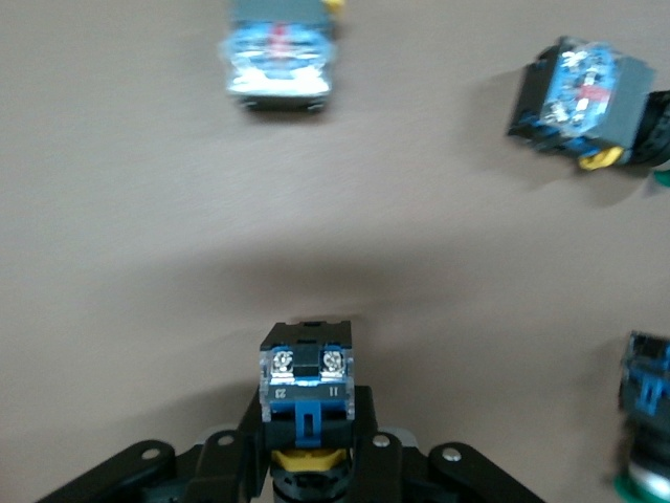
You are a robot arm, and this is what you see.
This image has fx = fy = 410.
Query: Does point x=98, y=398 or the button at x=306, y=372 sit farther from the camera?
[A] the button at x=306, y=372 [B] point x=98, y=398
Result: B
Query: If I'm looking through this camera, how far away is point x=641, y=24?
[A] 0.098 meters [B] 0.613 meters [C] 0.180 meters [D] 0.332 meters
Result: C
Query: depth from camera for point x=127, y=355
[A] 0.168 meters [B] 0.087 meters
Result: A
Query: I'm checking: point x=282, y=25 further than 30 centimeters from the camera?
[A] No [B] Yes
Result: A
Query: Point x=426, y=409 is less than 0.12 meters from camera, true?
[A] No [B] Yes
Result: A
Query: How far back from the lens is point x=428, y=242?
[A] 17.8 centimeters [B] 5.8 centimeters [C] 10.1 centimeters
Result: A
